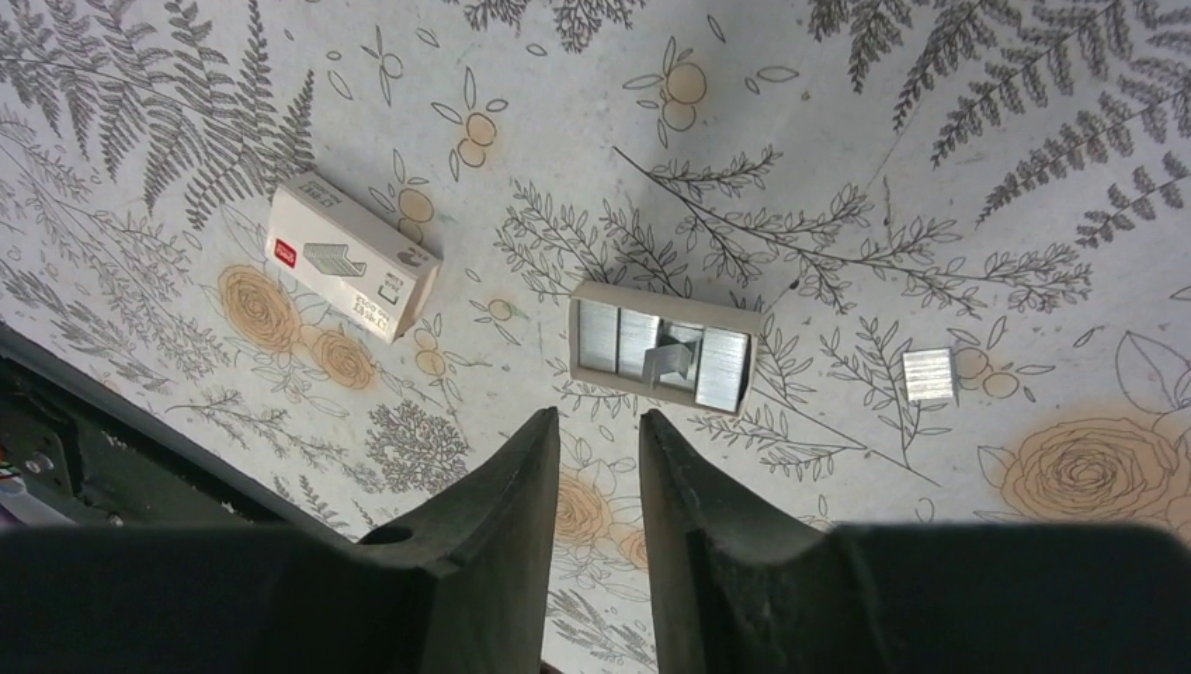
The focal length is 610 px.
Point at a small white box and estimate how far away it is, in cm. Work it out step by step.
Location: (333, 245)
Endpoints: (320, 293), (374, 214)
Span in pixels = √((374 - 320)² + (293 - 214)²) = 96 px
Real span ≈ 3.3 cm
Depth = focal length × real span / span in pixels = 610 × 3.3 / 96 = 21.0 cm
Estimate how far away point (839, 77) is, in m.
0.140
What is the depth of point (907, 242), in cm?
15.3
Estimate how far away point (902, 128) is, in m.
0.141
